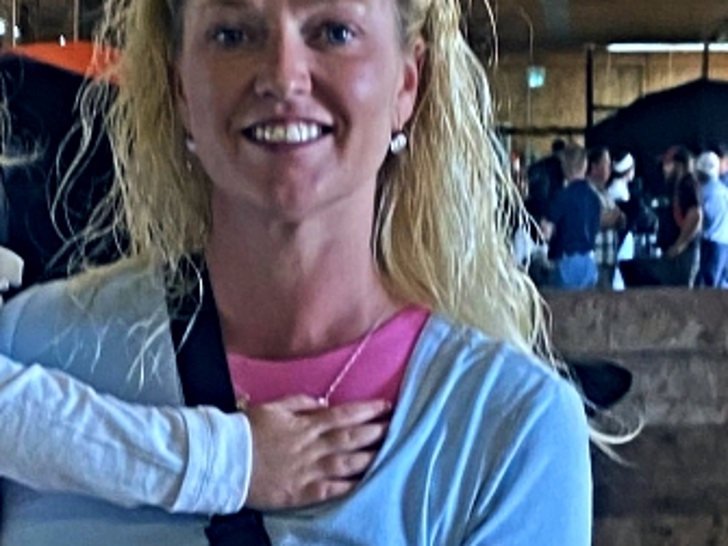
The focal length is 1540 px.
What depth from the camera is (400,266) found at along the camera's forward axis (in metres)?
1.39

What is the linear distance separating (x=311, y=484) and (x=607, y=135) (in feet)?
25.3

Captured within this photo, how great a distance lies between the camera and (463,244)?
55.8 inches

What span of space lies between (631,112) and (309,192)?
7731 mm

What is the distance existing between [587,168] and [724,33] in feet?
45.9

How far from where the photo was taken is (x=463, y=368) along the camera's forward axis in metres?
1.29

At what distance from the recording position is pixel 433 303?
4.53ft

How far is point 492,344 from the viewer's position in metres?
1.32

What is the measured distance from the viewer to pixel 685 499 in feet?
12.0

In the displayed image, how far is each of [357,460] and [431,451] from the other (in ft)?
0.20

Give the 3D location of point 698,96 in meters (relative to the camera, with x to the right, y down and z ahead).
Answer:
(1.81, -0.94, 8.33)

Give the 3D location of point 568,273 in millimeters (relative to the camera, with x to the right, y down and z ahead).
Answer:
(907, 4, 6800)

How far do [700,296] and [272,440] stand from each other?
8.30ft

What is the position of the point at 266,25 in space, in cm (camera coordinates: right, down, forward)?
(-8, -20, 125)

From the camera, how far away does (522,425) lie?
1246 millimetres

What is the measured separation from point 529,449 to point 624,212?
701cm

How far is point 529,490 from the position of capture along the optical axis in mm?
1226

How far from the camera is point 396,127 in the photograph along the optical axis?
1.38 m
